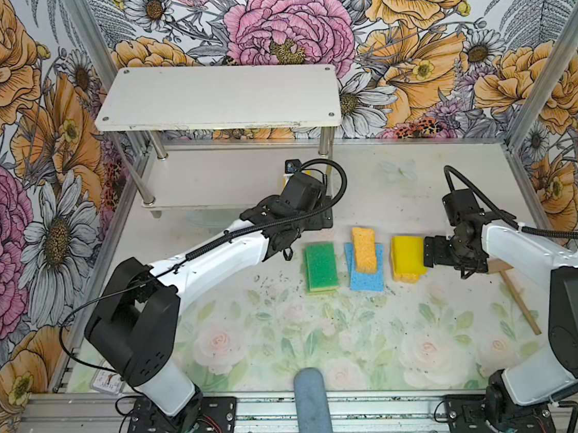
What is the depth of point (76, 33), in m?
0.95
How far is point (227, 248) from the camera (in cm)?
55.4
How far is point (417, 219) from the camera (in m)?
1.07
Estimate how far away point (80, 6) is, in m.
0.92
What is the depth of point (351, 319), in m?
0.88
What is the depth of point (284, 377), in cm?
80.5
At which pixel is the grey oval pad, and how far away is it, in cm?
(310, 391), 75.7 cm
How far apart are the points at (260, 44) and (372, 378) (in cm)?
84.2
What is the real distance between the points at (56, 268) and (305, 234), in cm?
57.7
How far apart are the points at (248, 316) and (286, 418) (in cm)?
22.0
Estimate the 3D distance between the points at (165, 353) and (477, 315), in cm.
69.0
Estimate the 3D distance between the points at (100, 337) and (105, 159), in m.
0.73
